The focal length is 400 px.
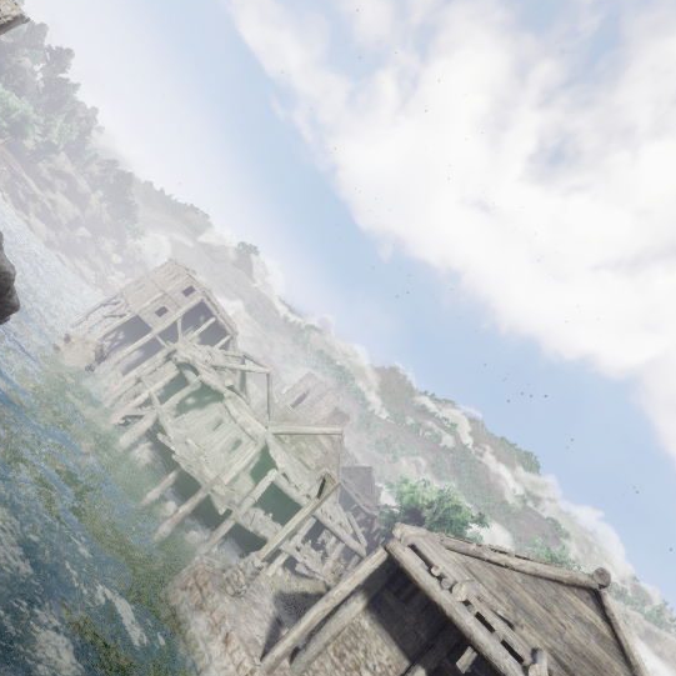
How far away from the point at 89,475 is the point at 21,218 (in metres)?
59.3

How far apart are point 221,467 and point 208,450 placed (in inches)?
65.3

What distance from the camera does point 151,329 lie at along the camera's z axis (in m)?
35.7

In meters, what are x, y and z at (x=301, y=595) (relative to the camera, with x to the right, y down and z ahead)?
(-1.87, 13.33, 20.53)

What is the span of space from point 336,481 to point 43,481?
919cm

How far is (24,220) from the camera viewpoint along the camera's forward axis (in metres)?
57.7

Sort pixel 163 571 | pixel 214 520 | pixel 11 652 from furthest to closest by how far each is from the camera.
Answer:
pixel 214 520 > pixel 163 571 > pixel 11 652

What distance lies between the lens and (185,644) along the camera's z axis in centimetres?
1121

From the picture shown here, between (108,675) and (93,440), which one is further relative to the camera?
(93,440)

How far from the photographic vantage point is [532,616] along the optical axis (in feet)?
38.0

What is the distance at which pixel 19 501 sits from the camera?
10.7 metres

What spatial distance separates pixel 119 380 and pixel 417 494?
26397mm

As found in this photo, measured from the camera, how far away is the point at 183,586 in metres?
12.2

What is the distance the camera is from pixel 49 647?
7.88m

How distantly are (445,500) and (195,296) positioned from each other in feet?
92.6

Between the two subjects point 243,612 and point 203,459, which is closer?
point 243,612

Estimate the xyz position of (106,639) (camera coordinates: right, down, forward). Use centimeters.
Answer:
(-538, 701, 930)

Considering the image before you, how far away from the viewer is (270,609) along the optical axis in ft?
47.4

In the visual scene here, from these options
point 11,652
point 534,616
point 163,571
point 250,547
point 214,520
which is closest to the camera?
point 11,652

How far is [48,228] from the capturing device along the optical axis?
2860 inches

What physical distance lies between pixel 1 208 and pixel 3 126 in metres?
39.5

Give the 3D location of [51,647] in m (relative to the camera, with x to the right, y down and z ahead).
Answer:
(-5.67, 6.14, 7.93)

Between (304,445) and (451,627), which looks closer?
(451,627)
